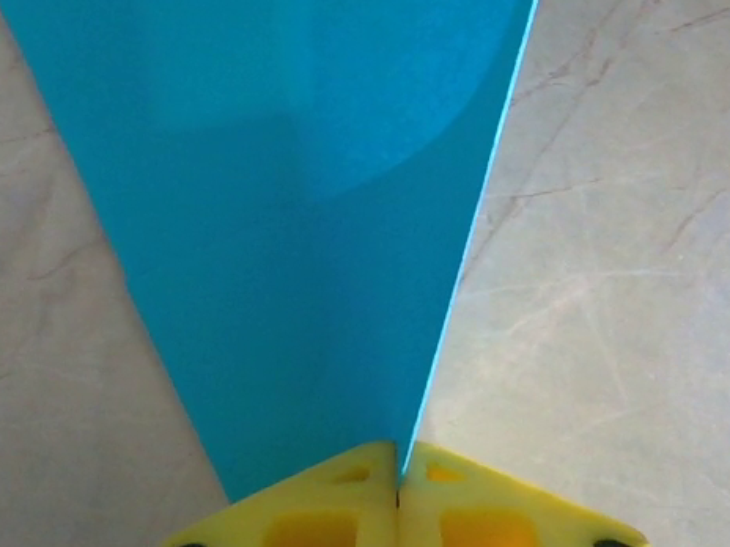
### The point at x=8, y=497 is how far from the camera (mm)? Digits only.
90

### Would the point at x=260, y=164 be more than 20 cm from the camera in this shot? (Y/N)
N

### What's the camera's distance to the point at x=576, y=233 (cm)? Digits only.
11.4

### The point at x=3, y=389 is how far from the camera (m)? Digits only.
0.089

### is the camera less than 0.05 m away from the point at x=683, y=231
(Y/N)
N

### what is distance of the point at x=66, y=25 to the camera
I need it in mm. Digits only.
89

